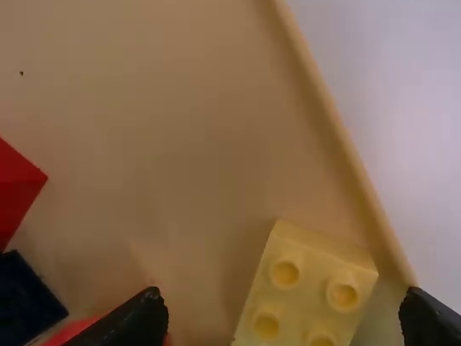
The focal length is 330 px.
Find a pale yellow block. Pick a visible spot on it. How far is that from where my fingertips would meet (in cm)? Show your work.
Where the fingertips would meet: pixel (281, 306), depth: about 9.5 cm
Pale yellow block: pixel (302, 310), depth: about 9.3 cm
Forward = object depth - fingertip depth = 9.3 - 9.5 = -0.2 cm
Right of the fingertips: about 0.6 cm
Down from the fingertips: about 0.1 cm
Straight-line distance = sqrt(forward^2 + right^2 + down^2) = sqrt((-0.2)^2 + 0.6^2 + 0.1^2) = 0.6 cm
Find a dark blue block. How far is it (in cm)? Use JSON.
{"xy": [24, 302], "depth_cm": 11.2}
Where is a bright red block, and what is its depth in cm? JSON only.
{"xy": [12, 191], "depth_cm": 10.9}
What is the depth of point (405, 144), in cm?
10.5
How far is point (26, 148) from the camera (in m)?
0.119
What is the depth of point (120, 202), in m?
0.117
